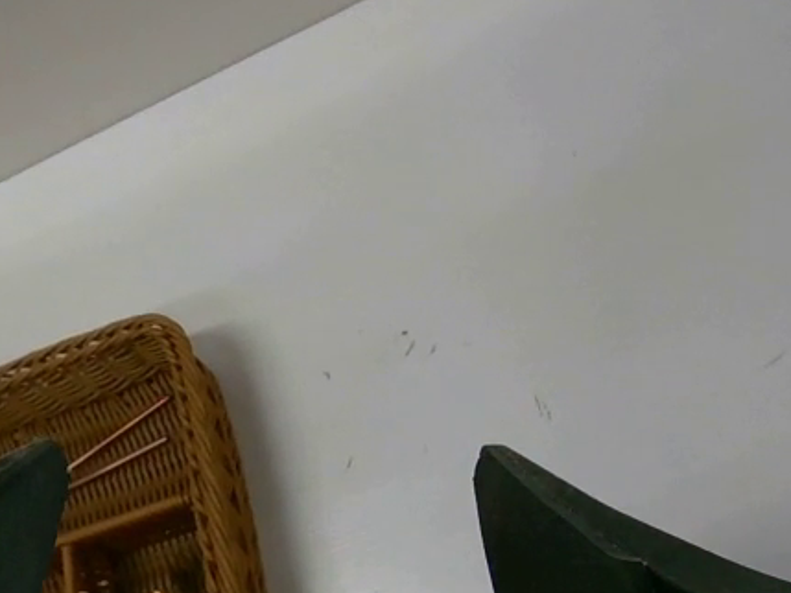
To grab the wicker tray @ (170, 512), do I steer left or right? left
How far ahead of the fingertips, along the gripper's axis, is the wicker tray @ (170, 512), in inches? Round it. 5
